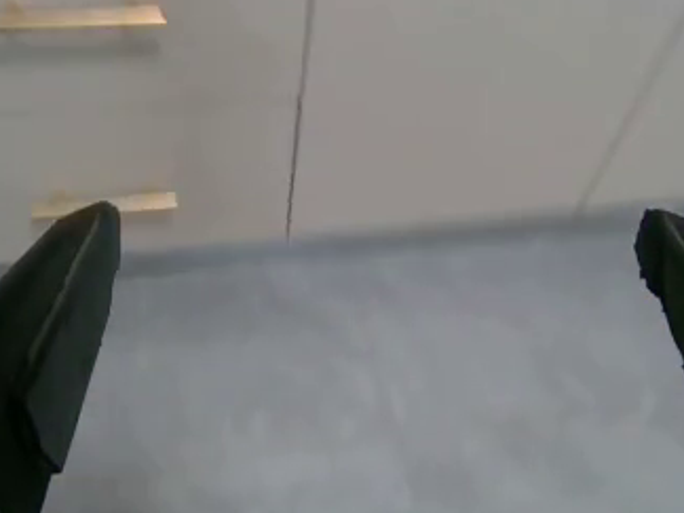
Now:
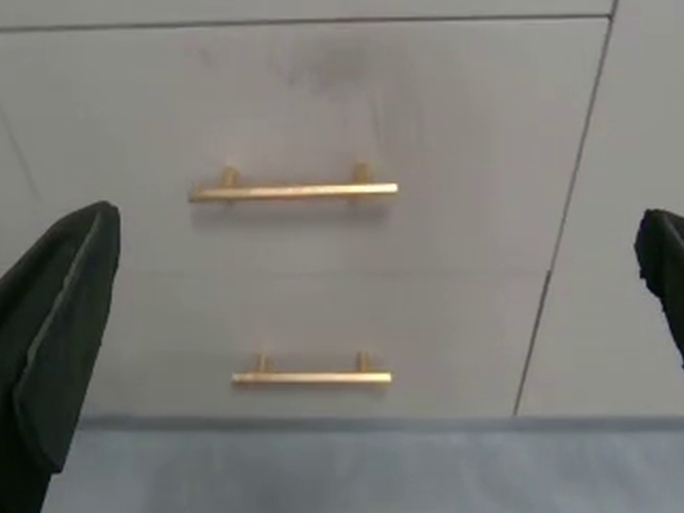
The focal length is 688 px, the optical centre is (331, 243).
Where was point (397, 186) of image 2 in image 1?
[165, 19]
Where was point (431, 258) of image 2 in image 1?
[200, 87]
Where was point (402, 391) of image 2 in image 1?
[187, 215]
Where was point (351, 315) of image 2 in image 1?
[135, 146]
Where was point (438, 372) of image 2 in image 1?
[217, 199]
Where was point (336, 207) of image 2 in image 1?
[111, 39]
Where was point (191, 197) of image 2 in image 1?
out of view
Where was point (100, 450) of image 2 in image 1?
out of view
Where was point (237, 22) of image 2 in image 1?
out of view
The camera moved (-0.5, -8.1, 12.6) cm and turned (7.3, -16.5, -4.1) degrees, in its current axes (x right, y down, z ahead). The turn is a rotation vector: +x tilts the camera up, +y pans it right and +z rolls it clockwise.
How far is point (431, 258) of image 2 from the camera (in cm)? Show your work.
Same point in image 1: (200, 87)
Lens distortion: small
Without the rotation = (200, 87) rotated by (-7.3, 16.5, 4.1) degrees = (409, 177)
Disparity in y = 177 − 258 = -81 px
Pixels from centre = 177 − 243 = -66 px
Depth = (focal length × move down − pixels from centre × move ahead) / disparity = (688 × (-8.1) − (-66) × 12.6) / (-81) = (-5572.8 − (-831.6)) / (-81) = -4741.2 / (-81) = 58.5 cm
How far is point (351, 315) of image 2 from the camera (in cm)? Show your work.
Same point in image 1: (135, 146)
Lens distortion: small
Without the rotation = (135, 146) rotated by (-7.3, 16.5, 4.1) degrees = (343, 231)
Disparity in y = 231 − 315 = -84 px
Pixels from centre = 231 − 243 = -12 px
Depth = (focal length × move down − pixels from centre × move ahead) / disparity = (688 × (-8.1) − (-12) × 12.6) / (-84) = (-5572.8 − (-151.2)) / (-84) = -5421.6 / (-84) = 64.5 cm
